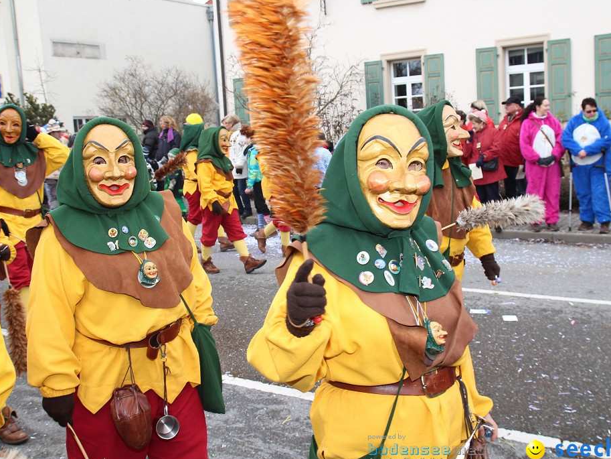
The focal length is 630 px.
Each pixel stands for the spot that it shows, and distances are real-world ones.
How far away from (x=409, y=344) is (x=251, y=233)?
31.4 feet

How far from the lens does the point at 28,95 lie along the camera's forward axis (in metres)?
20.1

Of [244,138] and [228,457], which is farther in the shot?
[244,138]

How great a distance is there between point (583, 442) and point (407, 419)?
200 centimetres

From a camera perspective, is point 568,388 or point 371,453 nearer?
point 371,453

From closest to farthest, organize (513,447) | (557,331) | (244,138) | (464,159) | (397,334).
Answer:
1. (397,334)
2. (513,447)
3. (557,331)
4. (464,159)
5. (244,138)

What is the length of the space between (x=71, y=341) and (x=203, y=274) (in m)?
0.75

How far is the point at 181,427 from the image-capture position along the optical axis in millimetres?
2930

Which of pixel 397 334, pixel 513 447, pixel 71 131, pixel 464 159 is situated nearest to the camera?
pixel 397 334

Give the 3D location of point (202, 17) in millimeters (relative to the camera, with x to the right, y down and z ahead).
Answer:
(-4508, -9287, 27831)

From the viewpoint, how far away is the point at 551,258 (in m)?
8.59

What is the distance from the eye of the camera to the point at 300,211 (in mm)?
1973

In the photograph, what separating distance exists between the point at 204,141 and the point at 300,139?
6.81 metres

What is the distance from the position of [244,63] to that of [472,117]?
998 centimetres

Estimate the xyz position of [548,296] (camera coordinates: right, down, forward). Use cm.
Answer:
(256, 71, 664)

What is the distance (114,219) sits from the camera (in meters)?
3.01

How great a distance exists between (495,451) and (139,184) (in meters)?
2.48

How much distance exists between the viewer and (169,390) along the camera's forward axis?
115 inches

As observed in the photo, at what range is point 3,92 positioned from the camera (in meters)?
23.0

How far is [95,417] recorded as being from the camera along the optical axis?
282cm

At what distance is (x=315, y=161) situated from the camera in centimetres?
197

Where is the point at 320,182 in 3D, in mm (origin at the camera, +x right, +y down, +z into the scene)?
(47, -151, 2036)

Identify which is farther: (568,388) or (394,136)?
(568,388)
